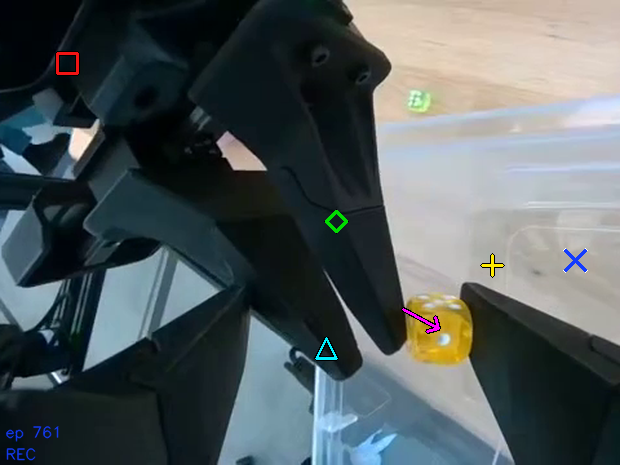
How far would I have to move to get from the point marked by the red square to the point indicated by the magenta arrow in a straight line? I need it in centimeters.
11.4 cm

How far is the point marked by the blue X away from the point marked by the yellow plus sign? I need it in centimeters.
5.1 cm

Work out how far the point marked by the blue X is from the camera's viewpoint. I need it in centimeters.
26.0 cm

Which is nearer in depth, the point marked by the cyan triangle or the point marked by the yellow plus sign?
the point marked by the cyan triangle

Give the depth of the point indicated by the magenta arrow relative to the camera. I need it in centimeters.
10.1 cm

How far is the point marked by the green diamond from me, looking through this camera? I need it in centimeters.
9.8 cm

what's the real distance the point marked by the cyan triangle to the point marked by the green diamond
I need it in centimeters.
3.8 cm

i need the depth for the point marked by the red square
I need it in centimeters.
10.7 cm

